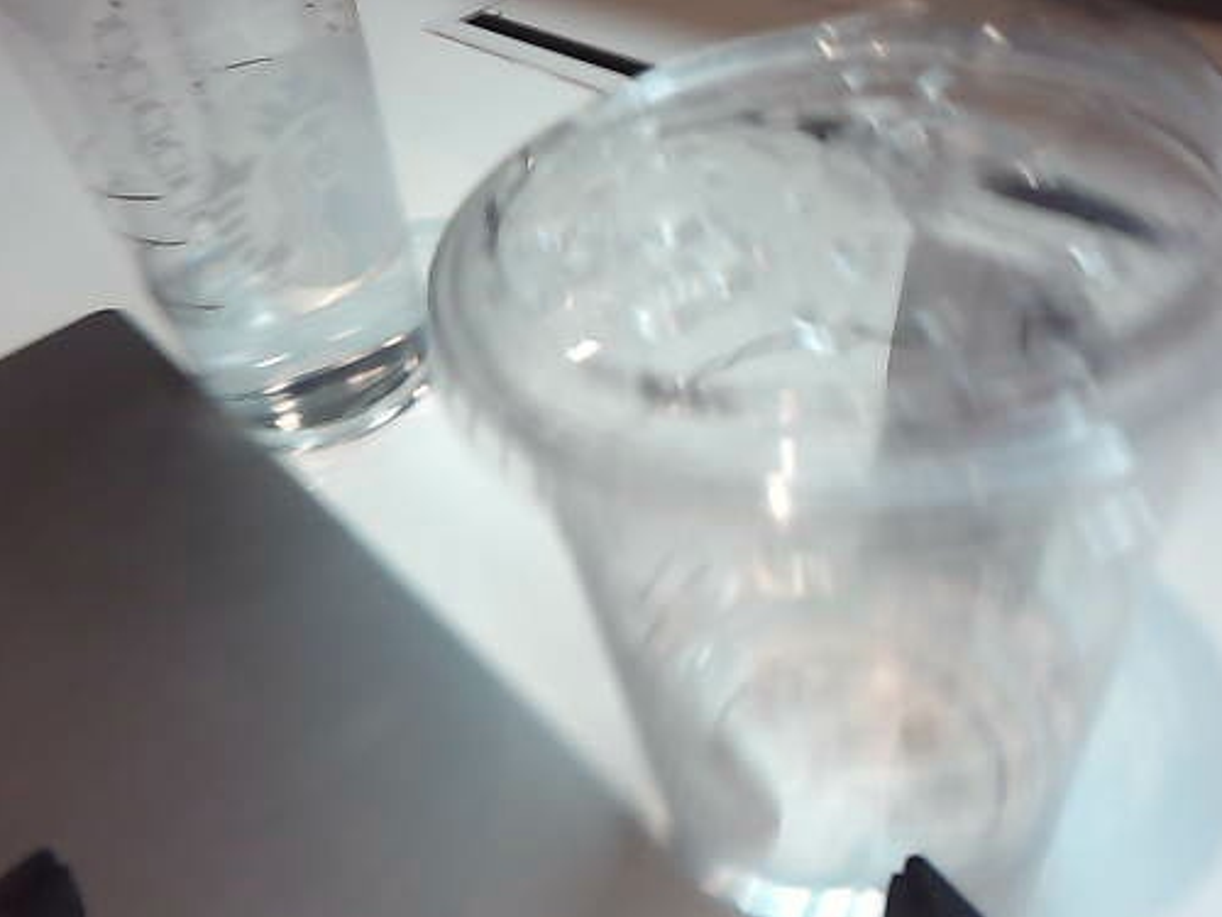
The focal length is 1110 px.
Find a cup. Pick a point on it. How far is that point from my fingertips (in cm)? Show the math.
Where the fingertips would meet: pixel (487, 896), depth ≈ 9.6 cm
Cup: pixel (177, 20), depth ≈ 23.1 cm
Ahead = object depth − fingertip depth = 23.1 − 9.6 = 13.5 cm
Right of the fingertips ≈ -7.7 cm
Down from the fingertips ≈ -12.9 cm
Total distance = √(ahead² + right² + down²) = √(13.5² + (-7.7)² + (-12.9)²) = 20.2 cm
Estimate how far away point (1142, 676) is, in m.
0.21
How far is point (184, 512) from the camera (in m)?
0.27
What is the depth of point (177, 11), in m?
0.23
